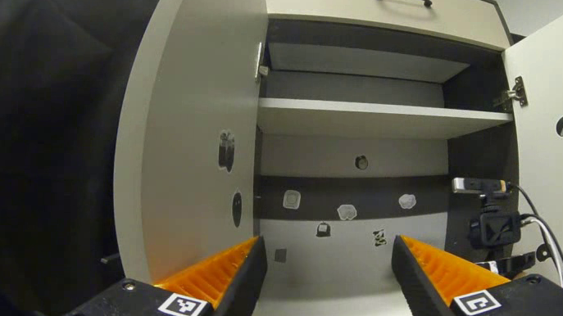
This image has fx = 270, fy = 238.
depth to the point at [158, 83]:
96mm
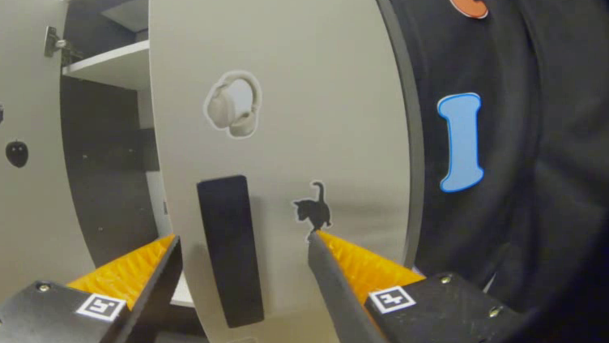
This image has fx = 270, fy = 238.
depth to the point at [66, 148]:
298mm
